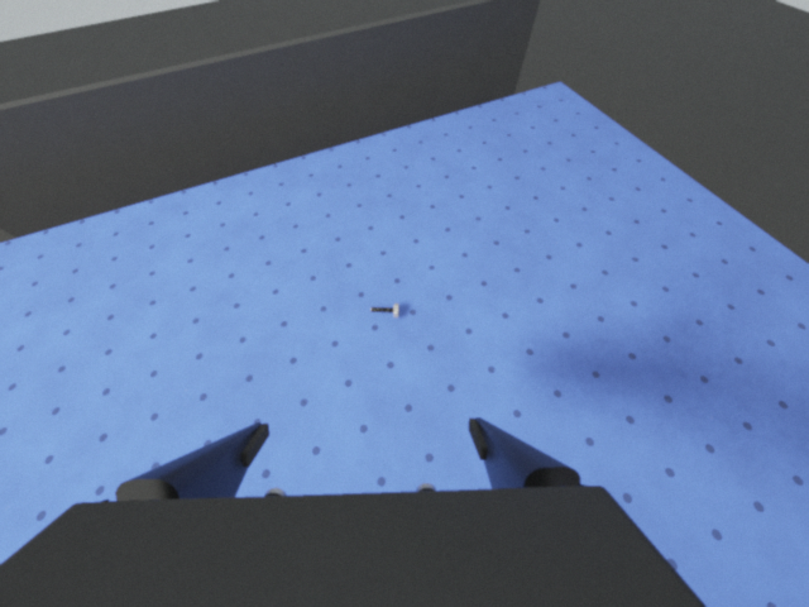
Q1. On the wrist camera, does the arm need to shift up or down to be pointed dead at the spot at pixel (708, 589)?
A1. down

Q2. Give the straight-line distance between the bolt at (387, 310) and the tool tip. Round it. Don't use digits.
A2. twenty-five centimetres

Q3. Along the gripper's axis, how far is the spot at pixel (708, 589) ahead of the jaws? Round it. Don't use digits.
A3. seven centimetres

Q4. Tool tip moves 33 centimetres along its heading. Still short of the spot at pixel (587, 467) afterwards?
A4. no

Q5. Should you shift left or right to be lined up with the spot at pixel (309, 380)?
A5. left

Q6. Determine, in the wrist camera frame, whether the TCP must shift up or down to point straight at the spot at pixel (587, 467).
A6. down

